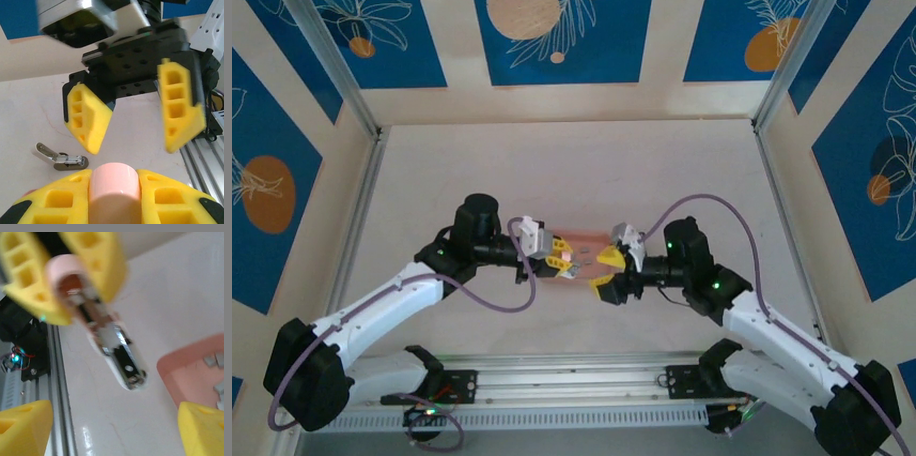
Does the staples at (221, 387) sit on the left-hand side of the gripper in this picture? no
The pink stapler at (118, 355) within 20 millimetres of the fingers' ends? no
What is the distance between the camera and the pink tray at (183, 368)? 310 millimetres
